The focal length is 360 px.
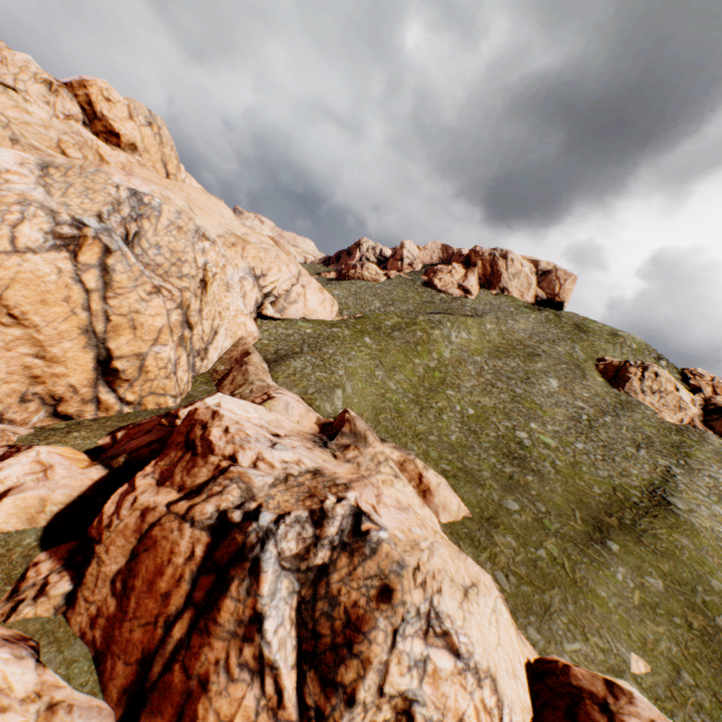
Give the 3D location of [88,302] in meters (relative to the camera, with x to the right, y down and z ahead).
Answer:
(-15.80, -3.37, 20.94)

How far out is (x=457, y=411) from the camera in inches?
1576

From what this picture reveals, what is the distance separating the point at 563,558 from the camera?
22.0 metres

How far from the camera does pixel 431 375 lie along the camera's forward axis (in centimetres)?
4475

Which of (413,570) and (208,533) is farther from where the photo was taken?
(208,533)

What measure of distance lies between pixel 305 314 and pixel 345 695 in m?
42.1

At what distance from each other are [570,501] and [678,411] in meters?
36.7

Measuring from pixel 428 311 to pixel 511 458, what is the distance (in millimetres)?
38323

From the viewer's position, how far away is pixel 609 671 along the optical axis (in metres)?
16.3

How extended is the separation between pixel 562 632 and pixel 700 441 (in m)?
42.2

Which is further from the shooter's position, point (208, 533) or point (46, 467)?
point (46, 467)

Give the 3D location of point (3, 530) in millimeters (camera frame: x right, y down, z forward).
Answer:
(-14782, 7029, 14945)

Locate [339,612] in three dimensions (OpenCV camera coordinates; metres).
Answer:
(-0.68, 7.75, 11.15)

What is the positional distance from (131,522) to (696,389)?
89.3 meters

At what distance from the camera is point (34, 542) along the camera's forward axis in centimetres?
1480

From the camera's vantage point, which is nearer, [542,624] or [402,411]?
[542,624]

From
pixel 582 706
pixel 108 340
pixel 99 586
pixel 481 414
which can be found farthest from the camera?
pixel 481 414

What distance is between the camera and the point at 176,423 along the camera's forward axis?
20.4 metres

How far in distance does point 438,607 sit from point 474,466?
21.1m

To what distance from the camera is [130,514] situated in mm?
13828

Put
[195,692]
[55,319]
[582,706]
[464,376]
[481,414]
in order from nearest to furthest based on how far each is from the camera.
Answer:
[195,692], [582,706], [55,319], [481,414], [464,376]

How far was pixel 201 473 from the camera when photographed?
15039 millimetres

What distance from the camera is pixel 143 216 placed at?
23.7m
